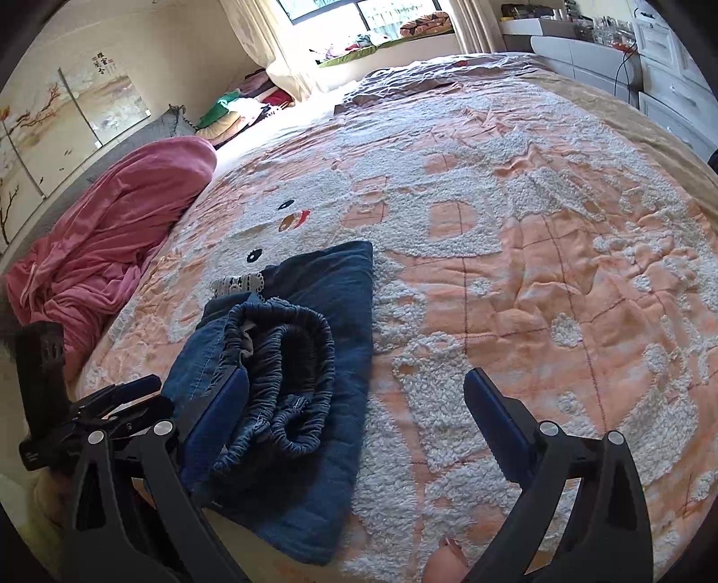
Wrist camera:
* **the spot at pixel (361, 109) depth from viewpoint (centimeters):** 66.4
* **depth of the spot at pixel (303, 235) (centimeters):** 30.8
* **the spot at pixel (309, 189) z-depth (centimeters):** 40.7
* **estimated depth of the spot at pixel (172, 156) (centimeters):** 69.4
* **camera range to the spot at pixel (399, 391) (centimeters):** 15.5
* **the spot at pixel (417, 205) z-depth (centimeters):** 26.9
